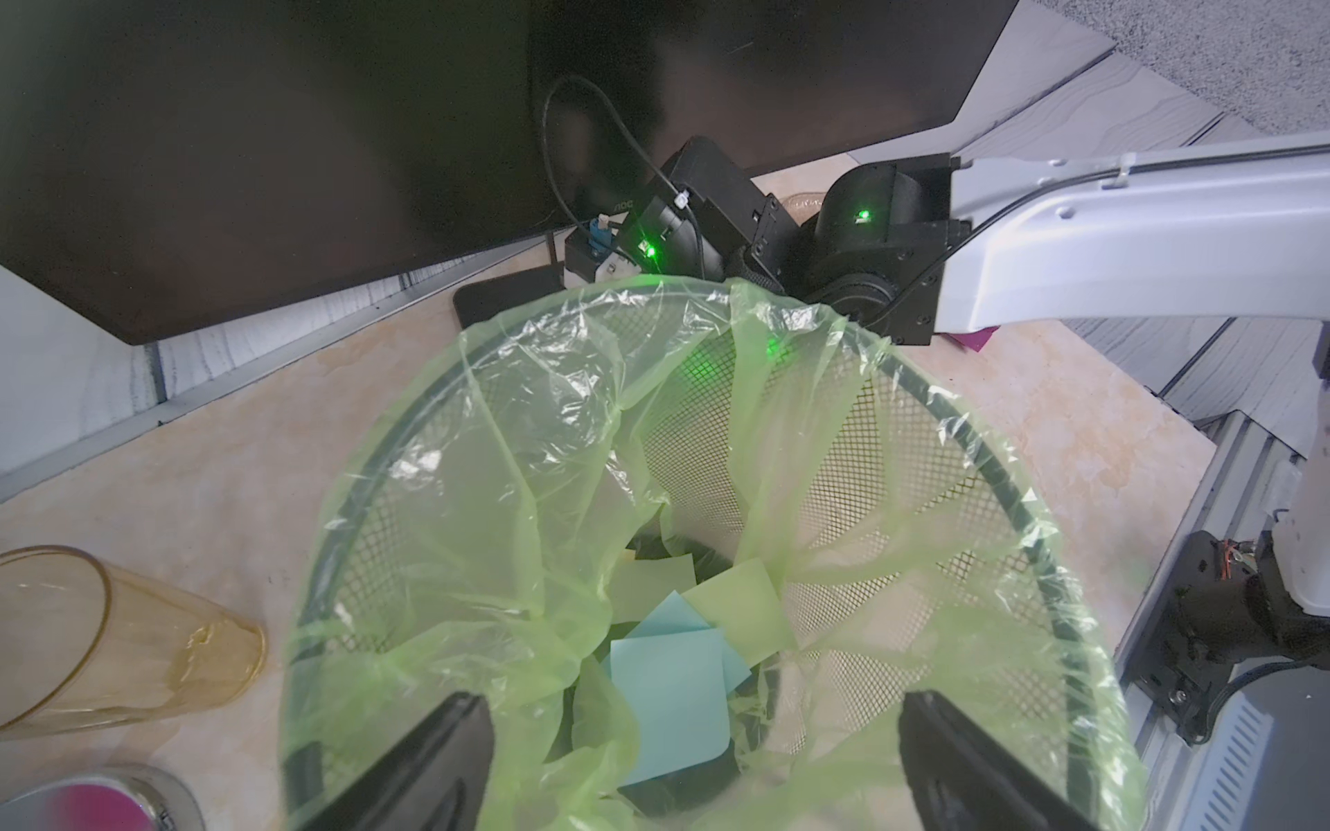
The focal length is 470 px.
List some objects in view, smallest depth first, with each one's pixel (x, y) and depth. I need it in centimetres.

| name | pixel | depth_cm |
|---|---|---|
| mesh trash bin | [473, 541] | 17.1 |
| black monitor | [167, 168] | 20.2 |
| blue sticky note | [672, 684] | 28.5 |
| blue sticky note | [674, 615] | 28.9 |
| yellow sticky note | [742, 601] | 29.7 |

